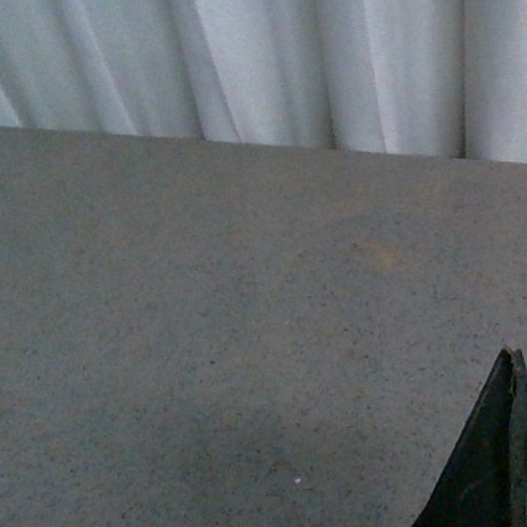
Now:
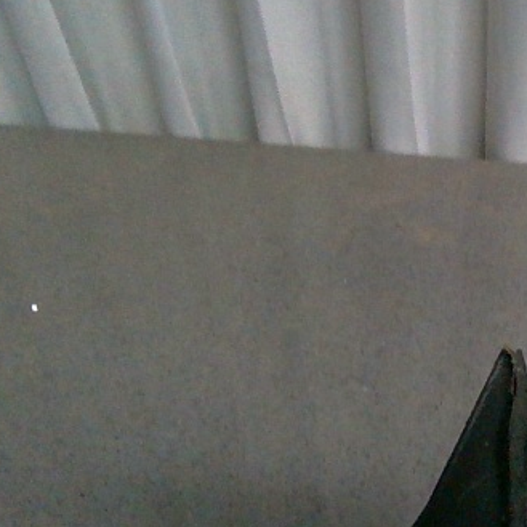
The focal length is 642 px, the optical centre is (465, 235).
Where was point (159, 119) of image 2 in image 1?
[90, 113]
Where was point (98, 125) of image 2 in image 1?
[19, 121]
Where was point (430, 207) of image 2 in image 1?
[397, 221]
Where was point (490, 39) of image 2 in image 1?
[467, 19]
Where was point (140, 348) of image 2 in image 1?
[22, 420]
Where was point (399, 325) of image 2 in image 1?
[348, 385]
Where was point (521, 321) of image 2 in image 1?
hidden
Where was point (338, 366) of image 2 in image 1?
[267, 444]
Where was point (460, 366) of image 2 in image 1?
[419, 443]
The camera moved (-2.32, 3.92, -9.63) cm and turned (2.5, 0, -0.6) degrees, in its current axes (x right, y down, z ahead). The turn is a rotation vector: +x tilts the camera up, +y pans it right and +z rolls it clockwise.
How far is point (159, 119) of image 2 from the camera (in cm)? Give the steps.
Match in image 1: (90, 113)
Lens distortion: small
Corrected for the turn = (90, 113) rotated by (-2.5, 0, 0.6) degrees = (94, 138)
Parallax in x = 94 - 159 = -65 px
Pixels from centre = 94 - 465 = -371 px
Depth = (focal length · move right - pixels from centre · move ahead) / parallax = (642 · (-2.32) - (-371) · (-9.63)) / (-65) = (-1489.44 - 3572.73) / (-65) = -5062.17 / (-65) = 77.9 cm
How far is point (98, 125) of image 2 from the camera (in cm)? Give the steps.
Match in image 1: (19, 121)
Lens distortion: too large to triangulate
Depth ≈ 78.3 cm
